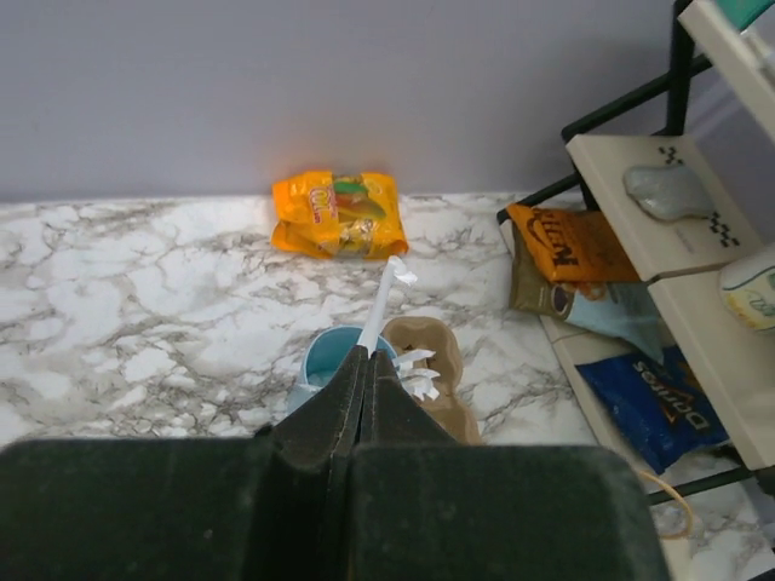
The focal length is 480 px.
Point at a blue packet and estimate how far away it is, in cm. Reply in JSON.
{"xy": [658, 406], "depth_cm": 68.6}
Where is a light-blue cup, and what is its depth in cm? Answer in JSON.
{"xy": [329, 347], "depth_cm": 54.0}
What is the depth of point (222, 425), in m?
0.577
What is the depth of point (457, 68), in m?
0.631
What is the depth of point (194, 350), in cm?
60.9
